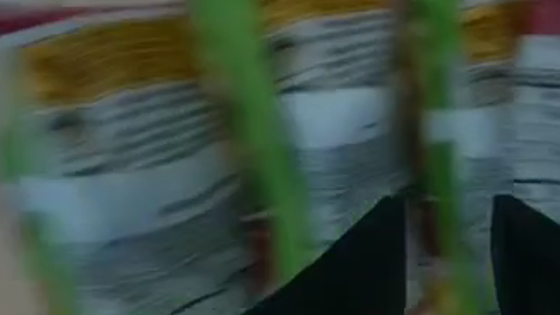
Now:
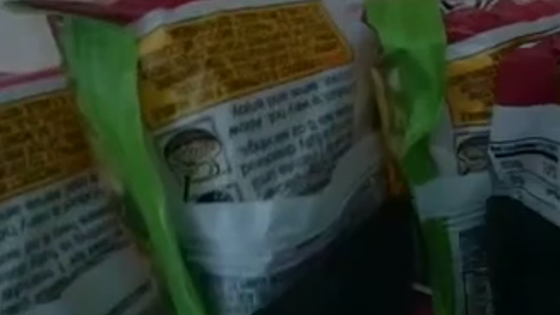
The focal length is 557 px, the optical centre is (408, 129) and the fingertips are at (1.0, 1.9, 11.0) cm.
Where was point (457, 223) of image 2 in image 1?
[462, 147]
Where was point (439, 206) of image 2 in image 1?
[448, 131]
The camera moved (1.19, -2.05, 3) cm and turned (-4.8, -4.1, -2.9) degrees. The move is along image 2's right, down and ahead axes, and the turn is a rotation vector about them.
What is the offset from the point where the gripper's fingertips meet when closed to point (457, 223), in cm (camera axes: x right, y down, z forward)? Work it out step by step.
In image 1: (462, 147)
Lens distortion: small
Corrected for the turn = (462, 147) rotated by (4.8, 4.1, 2.9) degrees = (503, 104)
Shift in y = 104 - 223 = -119 px
Pixels from centre = 104 - 129 = -25 px
Depth = (focal length × move down - pixels from centre × move ahead) / shift = (557 × (-2.05) - (-25) × 3) / (-119) = (-1141.85 - (-75)) / (-119) = -1066.85 / (-119) = 9.0 cm
Right of the camera = (x - centre x) × depth / focal length = (457 - 408) × 9.0 / 557 = 0.8 cm
Down from the camera = (y - centre y) × depth / focal length = (223 - 129) × 9.0 / 557 = 1.5 cm
Offset = (right, down, depth) - fingertips = (0.8, 1.5, 9.0) - (1.0, 1.9, 11.0) = (-0.2, -0.4, -2.0) cm
Between the fingers? maybe
